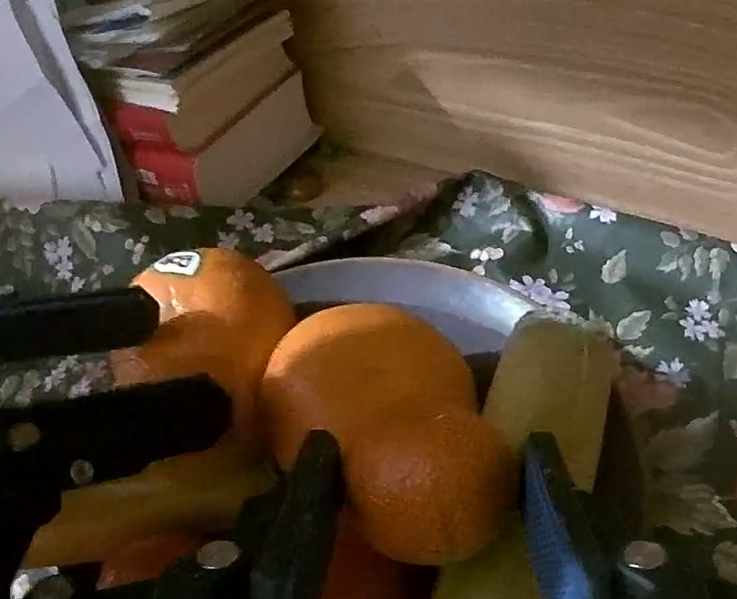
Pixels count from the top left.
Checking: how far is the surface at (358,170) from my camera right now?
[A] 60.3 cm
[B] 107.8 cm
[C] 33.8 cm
C
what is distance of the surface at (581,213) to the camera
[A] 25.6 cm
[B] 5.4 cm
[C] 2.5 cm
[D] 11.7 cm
A
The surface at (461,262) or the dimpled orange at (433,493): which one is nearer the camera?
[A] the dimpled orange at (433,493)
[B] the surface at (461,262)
A
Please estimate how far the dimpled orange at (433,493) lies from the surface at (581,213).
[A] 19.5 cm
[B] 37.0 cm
A
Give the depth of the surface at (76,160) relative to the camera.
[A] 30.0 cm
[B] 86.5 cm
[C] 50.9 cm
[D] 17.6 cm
A
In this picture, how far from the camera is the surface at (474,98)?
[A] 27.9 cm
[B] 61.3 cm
A
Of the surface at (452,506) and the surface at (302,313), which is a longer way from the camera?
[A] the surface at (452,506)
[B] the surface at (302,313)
B
